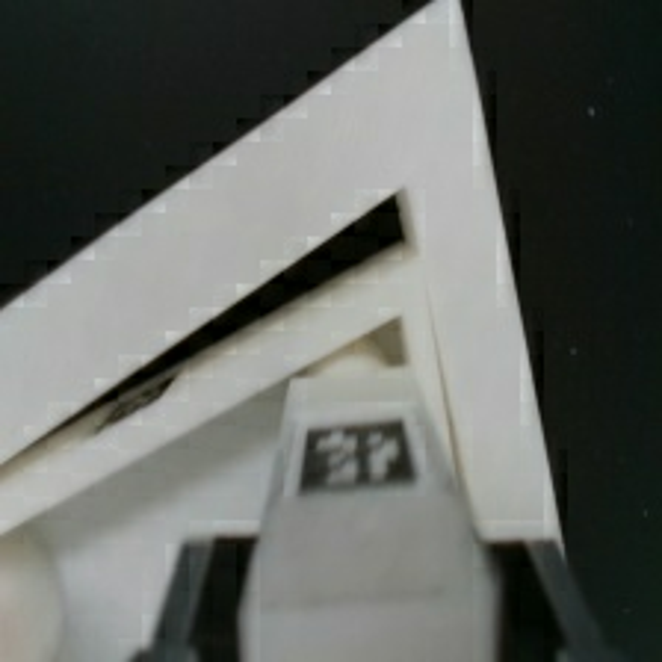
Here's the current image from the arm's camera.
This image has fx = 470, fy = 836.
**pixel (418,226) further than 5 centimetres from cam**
yes

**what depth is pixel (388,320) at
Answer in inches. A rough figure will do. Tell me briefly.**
Pixel (388,320) sits 5 inches from the camera.

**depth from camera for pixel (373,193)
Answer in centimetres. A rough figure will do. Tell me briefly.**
The range from the camera to pixel (373,193) is 12 centimetres.

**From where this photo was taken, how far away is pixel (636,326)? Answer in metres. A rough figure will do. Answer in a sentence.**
Relative to the camera, pixel (636,326) sits at a depth of 0.14 metres.

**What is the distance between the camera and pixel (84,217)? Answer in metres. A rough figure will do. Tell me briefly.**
The distance between the lens and pixel (84,217) is 0.14 metres.

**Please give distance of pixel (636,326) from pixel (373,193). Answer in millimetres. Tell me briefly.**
Straight-line distance, pixel (636,326) to pixel (373,193): 90 millimetres.

